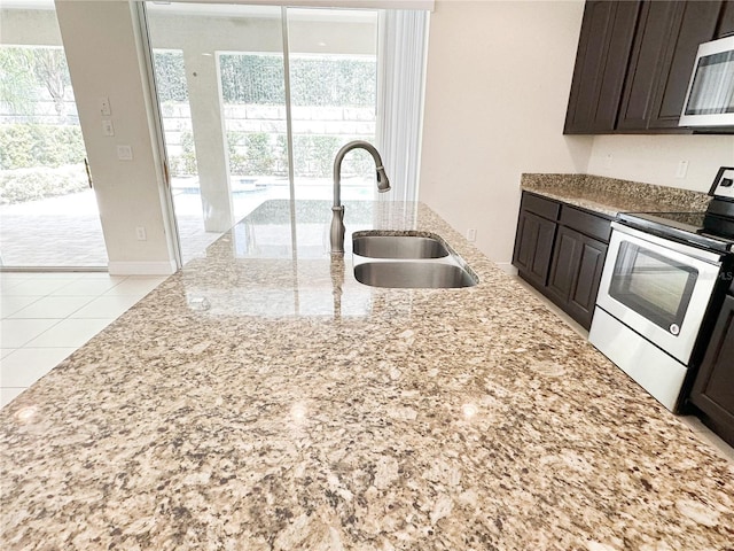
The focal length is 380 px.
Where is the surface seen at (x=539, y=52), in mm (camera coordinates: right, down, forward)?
(1492, -1928, 3318)

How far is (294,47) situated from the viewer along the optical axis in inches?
138

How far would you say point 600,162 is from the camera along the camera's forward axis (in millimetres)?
3502

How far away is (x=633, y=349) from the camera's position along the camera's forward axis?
2096 mm

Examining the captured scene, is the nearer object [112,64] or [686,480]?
[686,480]

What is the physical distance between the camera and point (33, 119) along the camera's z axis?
360 cm

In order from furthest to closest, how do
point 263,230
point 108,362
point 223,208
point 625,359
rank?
1. point 223,208
2. point 625,359
3. point 263,230
4. point 108,362

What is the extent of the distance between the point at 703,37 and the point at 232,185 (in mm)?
3730

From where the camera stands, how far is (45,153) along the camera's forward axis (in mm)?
3713

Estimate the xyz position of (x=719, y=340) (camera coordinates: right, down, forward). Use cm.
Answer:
(154, 28, 168)

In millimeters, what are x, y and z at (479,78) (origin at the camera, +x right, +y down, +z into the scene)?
(990, -1724, 3365)

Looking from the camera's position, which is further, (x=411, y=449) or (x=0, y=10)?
(x=0, y=10)

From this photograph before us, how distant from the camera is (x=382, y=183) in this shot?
138 cm

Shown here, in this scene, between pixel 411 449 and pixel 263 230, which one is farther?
pixel 263 230

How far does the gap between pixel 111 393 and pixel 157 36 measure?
389 cm

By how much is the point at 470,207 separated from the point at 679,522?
348 centimetres

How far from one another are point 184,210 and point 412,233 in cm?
307

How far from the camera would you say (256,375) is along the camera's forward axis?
2.20 ft

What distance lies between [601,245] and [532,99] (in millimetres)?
1633

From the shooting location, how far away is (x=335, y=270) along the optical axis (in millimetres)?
1214

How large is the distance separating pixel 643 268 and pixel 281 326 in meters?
2.09

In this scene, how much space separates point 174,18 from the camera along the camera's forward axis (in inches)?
132

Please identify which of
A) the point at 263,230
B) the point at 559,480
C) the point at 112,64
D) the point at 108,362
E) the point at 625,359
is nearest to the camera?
the point at 559,480
